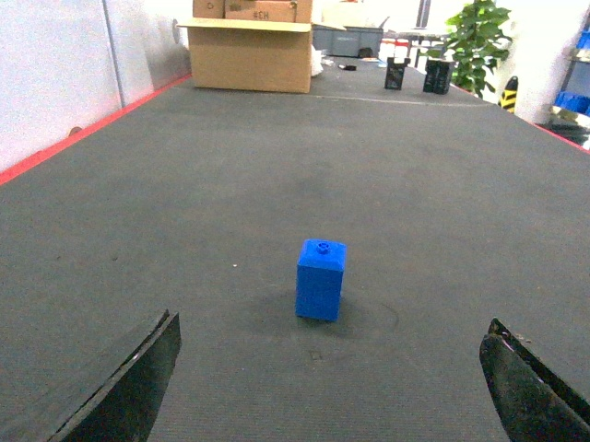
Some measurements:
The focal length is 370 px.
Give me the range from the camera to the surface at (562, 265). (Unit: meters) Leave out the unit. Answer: 0.496
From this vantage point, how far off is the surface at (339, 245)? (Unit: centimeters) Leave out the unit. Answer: 38.1
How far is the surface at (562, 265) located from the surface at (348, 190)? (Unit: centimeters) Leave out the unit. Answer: 34.5
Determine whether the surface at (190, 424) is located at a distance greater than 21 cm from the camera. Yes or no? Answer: yes
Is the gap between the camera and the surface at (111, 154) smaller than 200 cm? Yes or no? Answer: yes
